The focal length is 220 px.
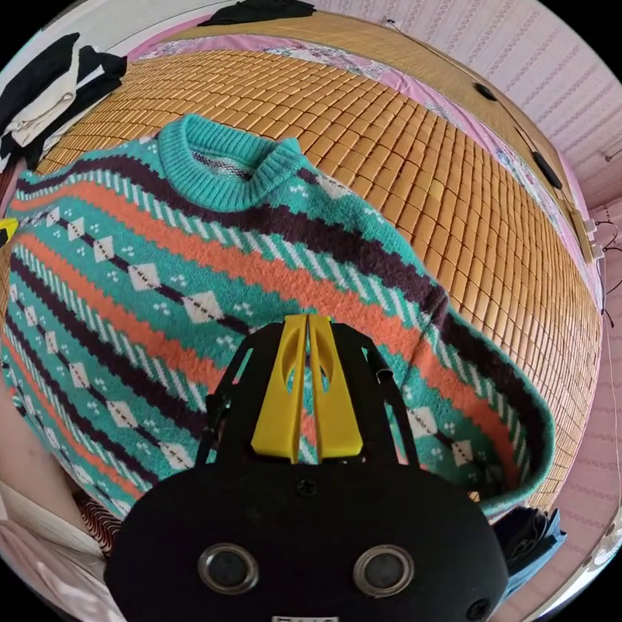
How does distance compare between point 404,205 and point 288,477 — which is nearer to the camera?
point 288,477

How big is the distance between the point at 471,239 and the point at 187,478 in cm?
38.3

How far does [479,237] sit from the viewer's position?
269 mm

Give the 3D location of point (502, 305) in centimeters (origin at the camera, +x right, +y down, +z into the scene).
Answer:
(29.2, -1.1, 25.7)

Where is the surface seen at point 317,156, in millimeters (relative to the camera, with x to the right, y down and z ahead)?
(9, -210, 253)

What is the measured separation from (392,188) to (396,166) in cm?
4.9

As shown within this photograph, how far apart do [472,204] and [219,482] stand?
434 mm

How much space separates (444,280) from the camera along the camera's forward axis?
0.246 m

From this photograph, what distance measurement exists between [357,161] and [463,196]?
7.29 inches

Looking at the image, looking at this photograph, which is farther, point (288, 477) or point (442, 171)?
point (442, 171)

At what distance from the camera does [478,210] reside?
27.7cm

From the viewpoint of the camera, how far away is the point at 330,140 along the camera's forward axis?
26.2 centimetres

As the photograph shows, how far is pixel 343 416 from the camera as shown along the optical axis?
0.218 ft

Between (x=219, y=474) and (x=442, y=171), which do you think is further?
(x=442, y=171)

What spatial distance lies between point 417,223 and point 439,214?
0.049m

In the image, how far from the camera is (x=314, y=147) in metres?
0.256

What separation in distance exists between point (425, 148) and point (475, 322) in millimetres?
303

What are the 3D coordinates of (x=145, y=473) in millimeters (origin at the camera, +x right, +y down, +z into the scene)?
(-179, 174, 153)

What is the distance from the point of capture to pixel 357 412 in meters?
0.068

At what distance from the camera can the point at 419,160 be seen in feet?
0.902

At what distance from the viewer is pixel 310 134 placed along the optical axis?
26.0 centimetres
